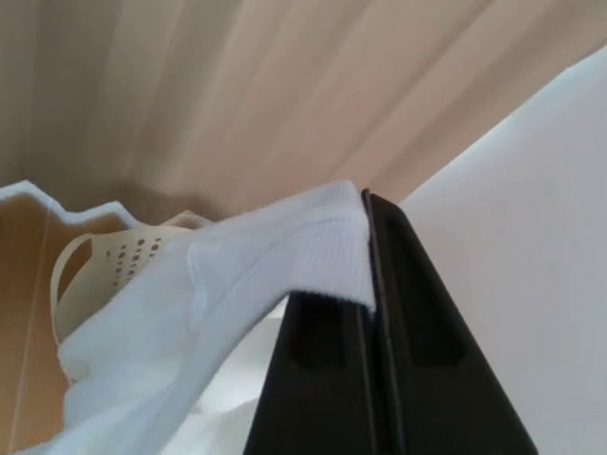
I want to know how far point (96, 25) is from the camera.
=> Close to 0.789 metres.
Distance, point (603, 160) to point (96, 25)?
=> ~0.875 metres
Point (237, 128) — depth?
=> That's 1.037 metres.
depth from camera for point (603, 160)
=> About 0.839 metres.
Give me the depth of point (286, 2).
=> It's 0.762 metres away.
